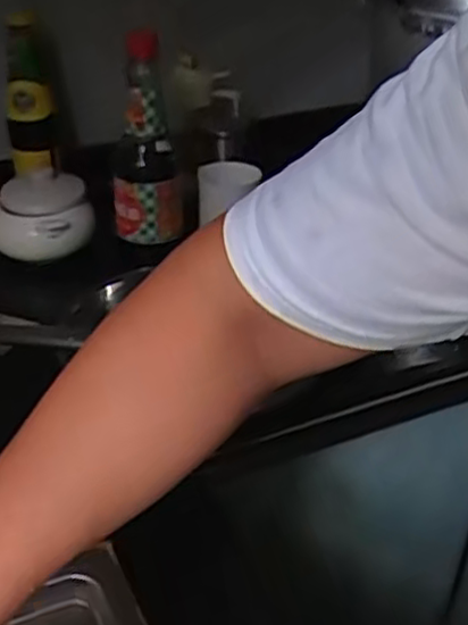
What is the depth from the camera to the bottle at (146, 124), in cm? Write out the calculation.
Edges: (140, 30), (150, 245)
Real span parallel to the image plane ≈ 24.8 cm
Span in pixels = √((150 − 140)² + (245 − 30)²) = 215 px
Focal length ≈ 780 px
Depth = focal length × real span / span in pixels = 780 × 24.8 / 215 = 90.0 cm
